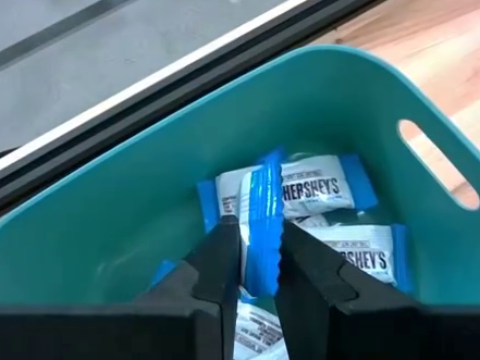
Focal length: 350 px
Operator: In the tool frame, where vertically is the blue bar at column 262, row 225 compared with the gripper's line of pointing (centimetres)? Tell me briefly.
Robot: 1.2 centimeters up relative to the gripper axis.
Operator: If the end effector travels 3 centimeters straight along where it's pointed, does it stop short of the teal bin at column 144, row 165? Reply YES or NO.
Robot: YES
Operator: What depth does the camera see the blue bar at column 262, row 225 at (centimetres)? Tell me briefly.
Robot: Looks like 8.7 centimeters.
